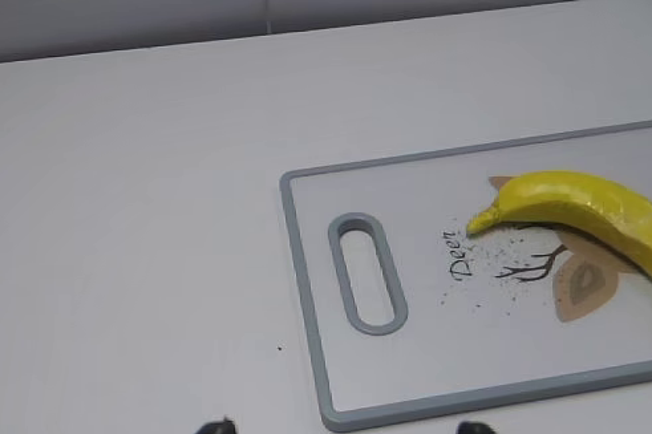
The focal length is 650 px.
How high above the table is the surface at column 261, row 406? 0.0 centimetres
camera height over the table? 34.1 centimetres
